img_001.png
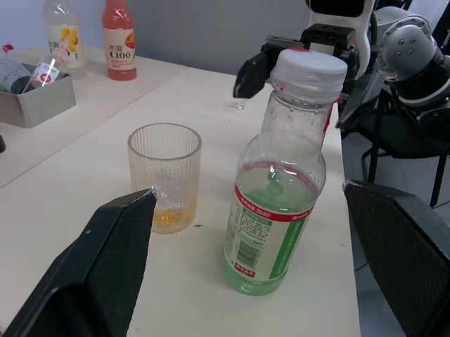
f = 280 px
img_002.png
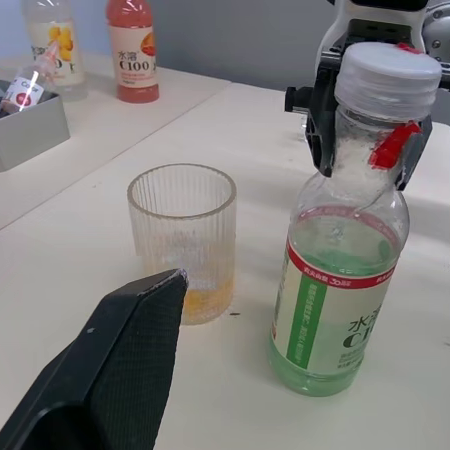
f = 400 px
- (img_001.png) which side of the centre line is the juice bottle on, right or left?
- Left
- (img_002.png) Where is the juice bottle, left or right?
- Left
